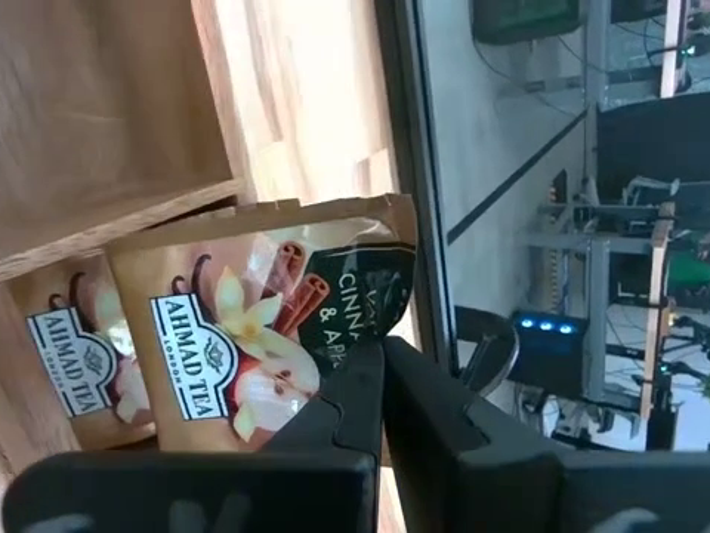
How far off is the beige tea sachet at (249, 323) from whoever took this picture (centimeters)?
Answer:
11.0
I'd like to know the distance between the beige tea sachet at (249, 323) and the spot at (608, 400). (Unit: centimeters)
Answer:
384.0
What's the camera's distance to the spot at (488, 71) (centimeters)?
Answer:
264.4
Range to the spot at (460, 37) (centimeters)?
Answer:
231.6
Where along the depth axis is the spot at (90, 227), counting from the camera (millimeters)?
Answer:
107
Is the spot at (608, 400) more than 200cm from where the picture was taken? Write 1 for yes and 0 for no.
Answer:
1
